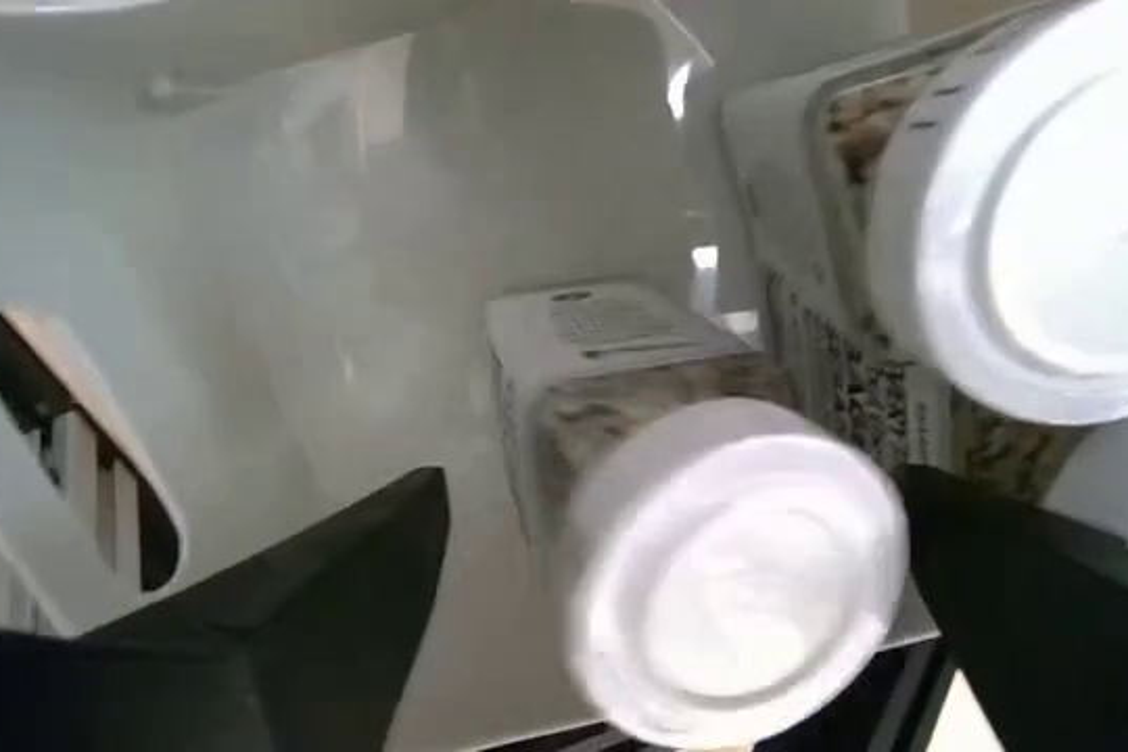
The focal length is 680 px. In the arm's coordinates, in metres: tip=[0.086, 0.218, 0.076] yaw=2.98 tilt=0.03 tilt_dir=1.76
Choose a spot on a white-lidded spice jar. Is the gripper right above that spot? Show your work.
White-lidded spice jar: pixel (740, 565)
Going straight down, the gripper lands at: (678, 494)
Error right in the image ≈ 0.004 m
Error up in the image ≈ 0.009 m, after correcting for the viewing angle (in raw pixels, the point is below the landing spot)
Image right, in the arm's axes = (cos(yaw), sin(yaw)) = (cos(2.98), sin(2.98)) = (-0.987, 0.161)
Image up, in the arm's axes = (-sin(yaw), cos(yaw)) = (-0.161, -0.987)
Move = error right * image right + error up * image up = 0.004 * (-0.987, 0.161) + 0.009 * (-0.161, -0.987) = (-0.005, -0.008) m
New position = tip + move = (0.086, 0.218) + (-0.005, -0.008) = (0.081, 0.210) m
Distance to move = sqrt((-0.005)^2 + (-0.008)^2) = 0.009 m
Lined up (within 0.02 m)? 0.009 < 0.02, so yes
